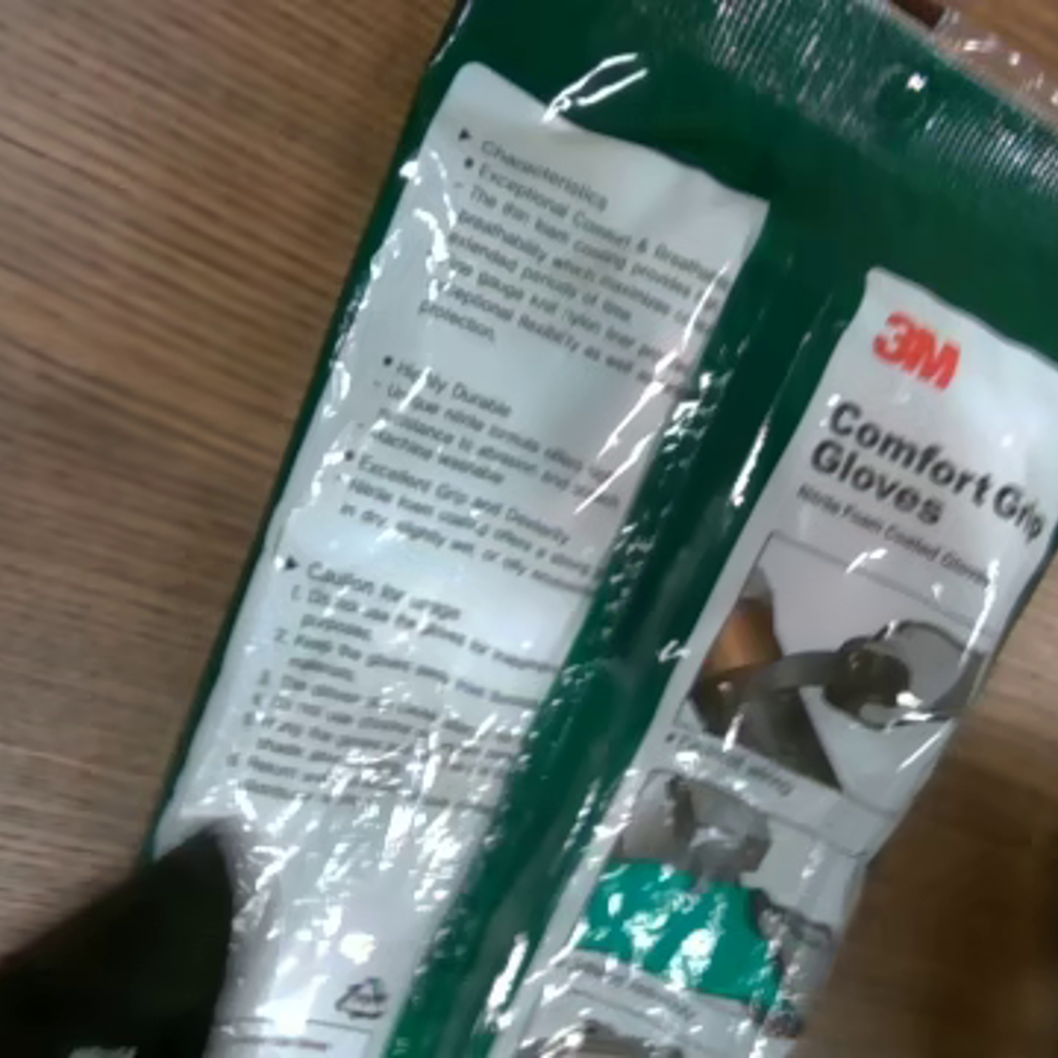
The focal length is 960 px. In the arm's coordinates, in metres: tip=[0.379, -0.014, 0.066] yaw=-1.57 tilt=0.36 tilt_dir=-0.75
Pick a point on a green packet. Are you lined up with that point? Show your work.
Green packet: at (768, 263)
Spot straight below the gripper: (553, 657)
Error right in the image ~ 0.035 m
Error up in the image ~ 0.064 m
Image right, in the arm's axes = (cos(yaw), sin(yaw)) = (cos(-1.57), sin(-1.57)) = (0.001, -1.000)
Image up, in the arm's axes = (-sin(yaw), cos(yaw)) = (1.000, 0.001)
Move = error right * image right + error up * image up = 0.035 * (0.001, -1.000) + 0.064 * (1.000, 0.001) = (0.064, -0.035) m
Goal = tip + move = (0.379, -0.014) + (0.064, -0.035) = (0.443, -0.049) m
Distance to move = sqrt(0.064**2 + (-0.035)**2) = 0.073 m
Lined up (within 0.02 m)? 0.073 >= 0.02, so no
